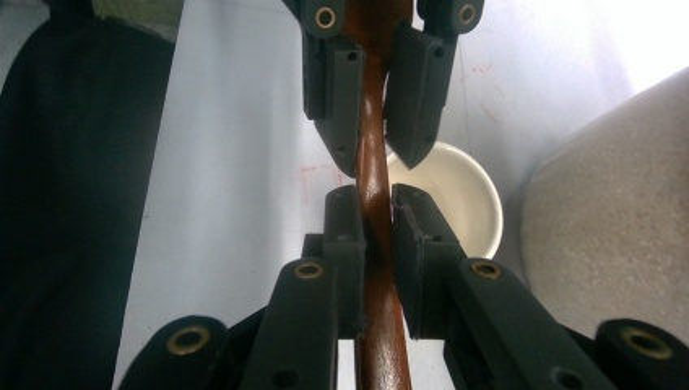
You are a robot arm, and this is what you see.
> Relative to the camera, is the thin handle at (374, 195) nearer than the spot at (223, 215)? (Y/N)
Y
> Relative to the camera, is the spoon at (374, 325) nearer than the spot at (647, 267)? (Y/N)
Y
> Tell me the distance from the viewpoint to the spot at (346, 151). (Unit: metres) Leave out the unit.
0.093
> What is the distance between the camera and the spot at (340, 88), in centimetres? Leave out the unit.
8.1
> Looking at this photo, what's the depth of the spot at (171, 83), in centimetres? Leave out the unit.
21.3
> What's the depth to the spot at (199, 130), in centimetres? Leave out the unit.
20.9
